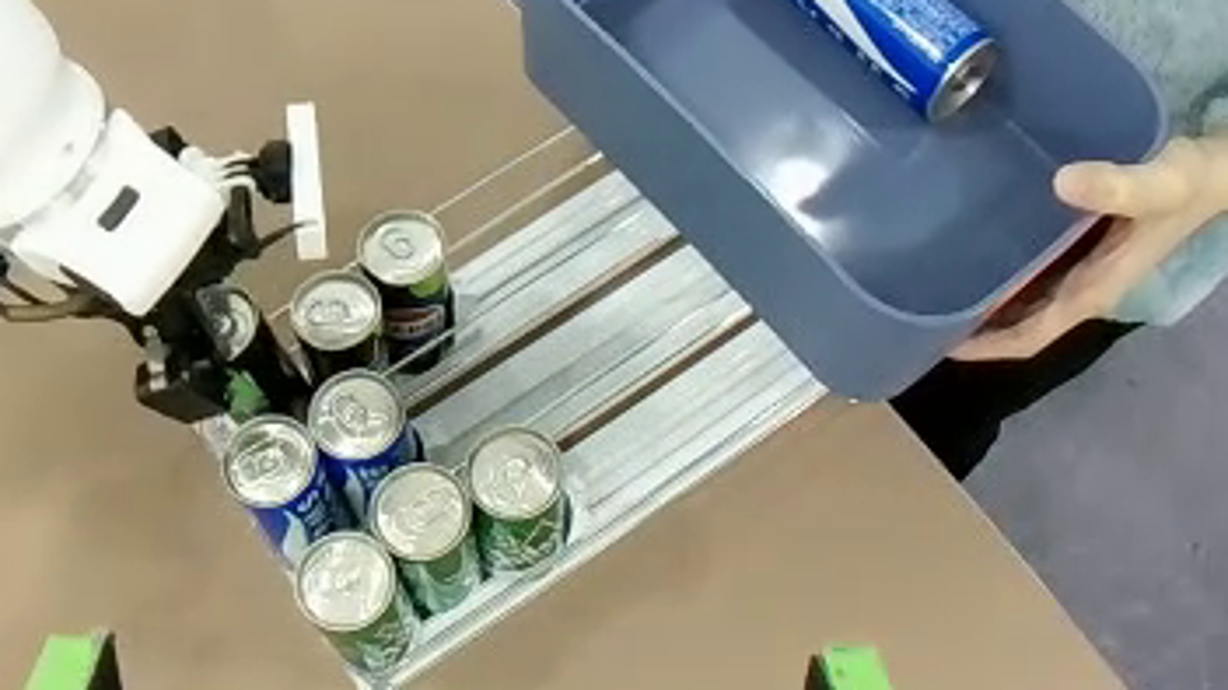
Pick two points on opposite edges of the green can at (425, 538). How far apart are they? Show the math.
Physical size ≈ 4.5 cm
Edge pixels: (395, 557), (469, 511)
Size in the image = √((469 − 395)² + (557 − 511)²) = 87 px
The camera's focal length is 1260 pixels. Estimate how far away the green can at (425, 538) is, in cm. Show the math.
Depth = focal length × physical size ÷ size in the image = 1260 × 4.5 ÷ 87 = 65.2 cm
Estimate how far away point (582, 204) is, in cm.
86.8
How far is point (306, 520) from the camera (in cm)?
67.9
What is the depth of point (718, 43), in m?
0.66
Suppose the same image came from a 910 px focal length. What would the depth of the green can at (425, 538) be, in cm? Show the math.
Depth = focal length × physical size ÷ size in the image = 910 × 4.5 ÷ 87 = 47.1 cm
